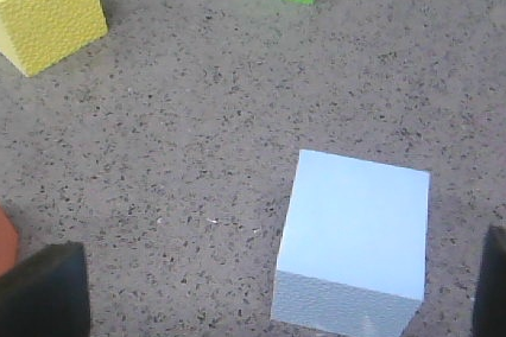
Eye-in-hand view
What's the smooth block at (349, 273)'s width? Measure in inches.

From the image, the width of the smooth block at (349, 273) is estimated at 2.3 inches.

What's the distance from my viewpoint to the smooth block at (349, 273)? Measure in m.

Measured from the camera, the smooth block at (349, 273) is 0.234 meters away.

